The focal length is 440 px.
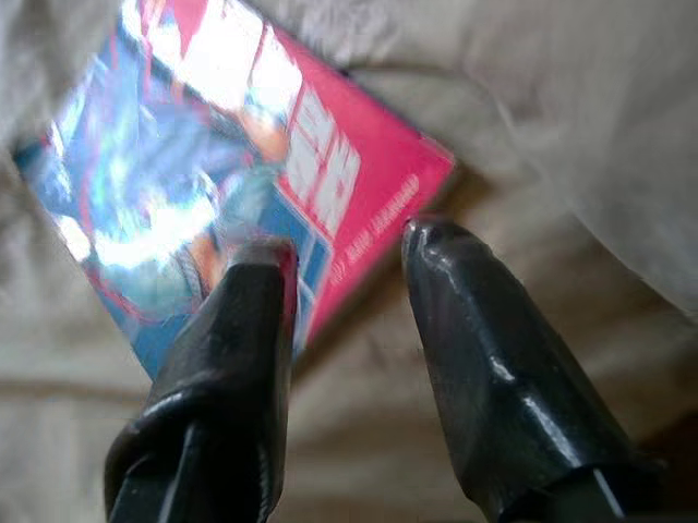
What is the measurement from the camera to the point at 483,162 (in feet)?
0.500

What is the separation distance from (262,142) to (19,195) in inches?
7.32

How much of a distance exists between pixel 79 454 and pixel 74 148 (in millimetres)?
165

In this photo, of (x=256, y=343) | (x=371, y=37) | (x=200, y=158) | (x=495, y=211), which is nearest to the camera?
(x=256, y=343)

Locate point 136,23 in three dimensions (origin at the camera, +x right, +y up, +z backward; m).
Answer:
(-0.116, 0.131, -0.243)

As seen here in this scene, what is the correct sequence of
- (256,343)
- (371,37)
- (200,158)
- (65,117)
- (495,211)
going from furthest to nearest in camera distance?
(65,117) → (200,158) → (371,37) → (495,211) → (256,343)

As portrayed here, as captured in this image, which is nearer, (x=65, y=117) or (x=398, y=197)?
(x=398, y=197)

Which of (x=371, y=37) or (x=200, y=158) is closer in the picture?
(x=371, y=37)

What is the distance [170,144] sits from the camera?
0.213 meters

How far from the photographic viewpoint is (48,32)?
0.301 m

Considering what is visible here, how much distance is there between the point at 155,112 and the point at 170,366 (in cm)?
19.7

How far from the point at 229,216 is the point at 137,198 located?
6.1cm

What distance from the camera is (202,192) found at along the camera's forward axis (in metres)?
0.199

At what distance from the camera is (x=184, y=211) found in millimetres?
202

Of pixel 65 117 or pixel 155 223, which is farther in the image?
pixel 65 117

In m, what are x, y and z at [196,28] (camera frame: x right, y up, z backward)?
(-0.074, 0.116, -0.219)

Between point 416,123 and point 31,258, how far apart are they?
9.30 inches

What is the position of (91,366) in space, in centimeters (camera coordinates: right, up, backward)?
(-12.6, -5.4, -21.6)

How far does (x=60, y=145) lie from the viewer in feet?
0.842

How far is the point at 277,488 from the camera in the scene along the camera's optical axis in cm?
6.7

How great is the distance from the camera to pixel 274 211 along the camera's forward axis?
179 millimetres

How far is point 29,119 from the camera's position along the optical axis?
282 millimetres

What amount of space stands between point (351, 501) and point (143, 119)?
0.204 metres
